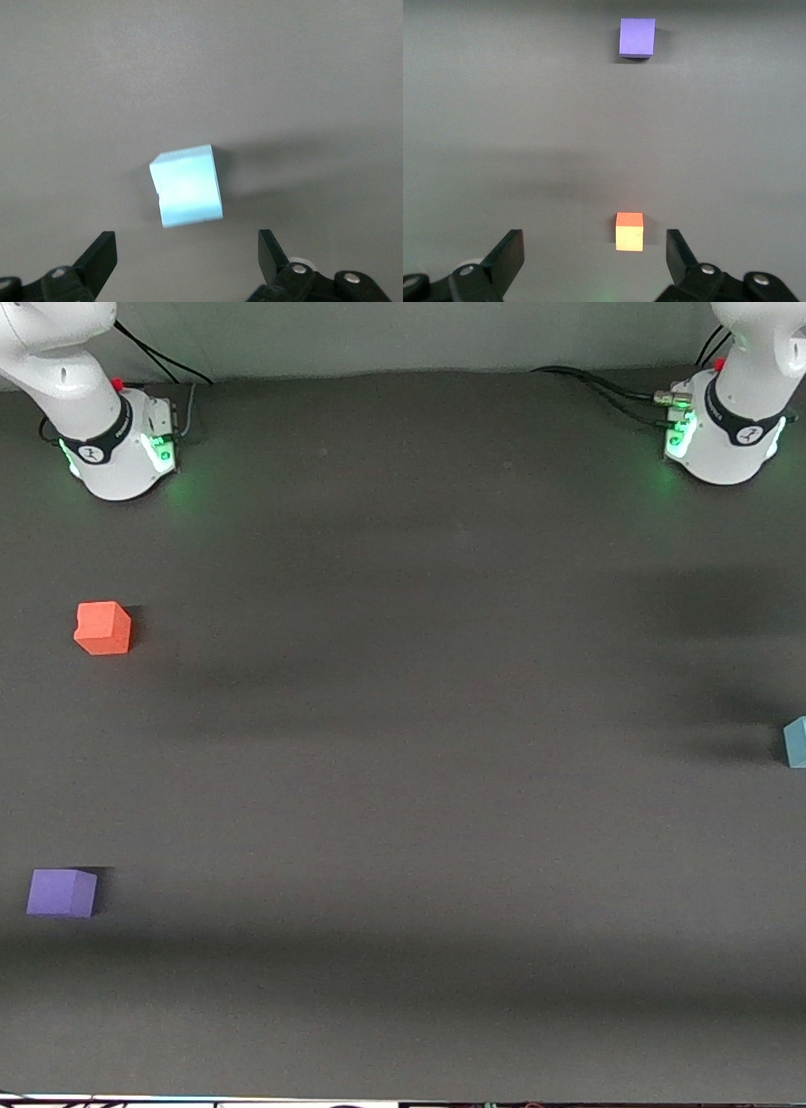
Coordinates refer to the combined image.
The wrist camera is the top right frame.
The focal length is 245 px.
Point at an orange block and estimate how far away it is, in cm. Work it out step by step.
Pixel: (629, 231)
Edges: (629, 212), (629, 250)
Apparent size = 250 − 212 = 38 px
Real size ≈ 8.6 cm
Depth = focal length × real size / apparent size = 245 × 8.6 / 38 = 55.4 cm
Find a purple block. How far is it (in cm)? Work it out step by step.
Pixel: (638, 38)
Edges: (620, 37), (654, 39)
Apparent size = √((654 − 620)² + (39 − 37)²) = 34 px
Real size ≈ 6.1 cm
Depth = focal length × real size / apparent size = 245 × 6.1 / 34 = 44.0 cm
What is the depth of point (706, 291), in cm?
9.1
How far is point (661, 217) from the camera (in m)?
0.583
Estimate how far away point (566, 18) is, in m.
0.495
